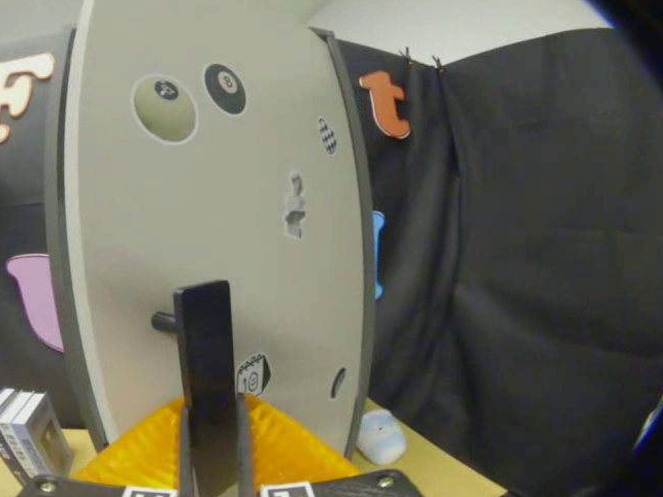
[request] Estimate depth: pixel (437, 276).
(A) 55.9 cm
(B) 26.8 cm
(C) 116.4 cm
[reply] (C) 116.4 cm
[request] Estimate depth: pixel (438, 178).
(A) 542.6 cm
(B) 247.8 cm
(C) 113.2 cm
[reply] (C) 113.2 cm
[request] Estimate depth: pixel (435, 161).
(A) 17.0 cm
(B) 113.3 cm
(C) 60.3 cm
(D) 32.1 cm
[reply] (B) 113.3 cm
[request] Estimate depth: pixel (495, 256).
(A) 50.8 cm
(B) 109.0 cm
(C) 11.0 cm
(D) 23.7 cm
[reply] (B) 109.0 cm
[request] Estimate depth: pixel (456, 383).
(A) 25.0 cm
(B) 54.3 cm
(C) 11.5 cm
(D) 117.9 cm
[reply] (D) 117.9 cm
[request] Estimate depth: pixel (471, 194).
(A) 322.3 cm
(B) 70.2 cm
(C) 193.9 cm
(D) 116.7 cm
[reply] (D) 116.7 cm
